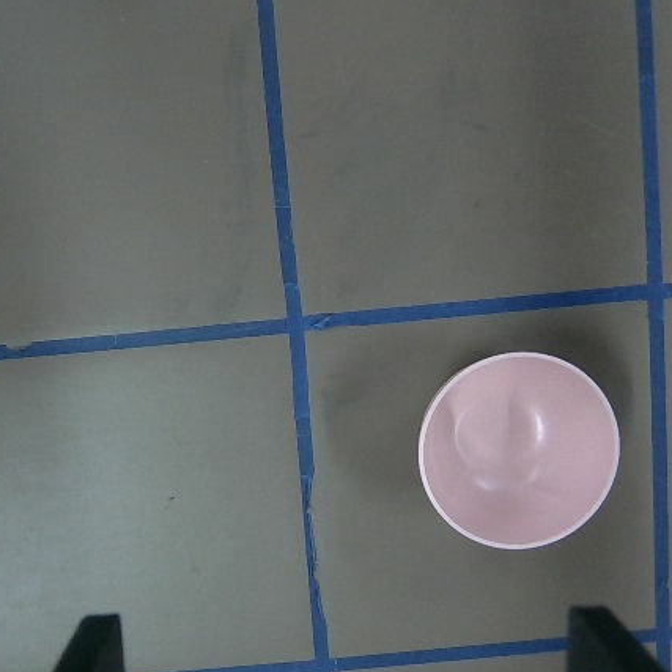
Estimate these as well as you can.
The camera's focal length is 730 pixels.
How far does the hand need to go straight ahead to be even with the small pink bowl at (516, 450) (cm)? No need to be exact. Roughly 33 centimetres.
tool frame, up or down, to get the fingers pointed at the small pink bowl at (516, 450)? Down.
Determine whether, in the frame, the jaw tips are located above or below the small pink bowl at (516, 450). Below.
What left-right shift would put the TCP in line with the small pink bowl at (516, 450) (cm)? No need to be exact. Right: 14 centimetres.
